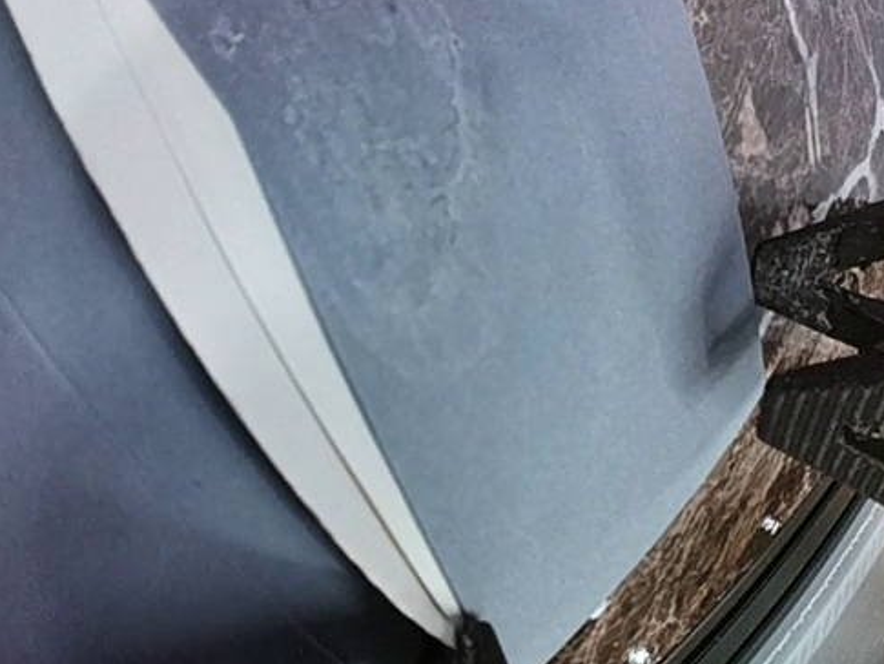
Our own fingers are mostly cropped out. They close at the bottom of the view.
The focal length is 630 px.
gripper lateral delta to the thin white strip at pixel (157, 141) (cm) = 3 left
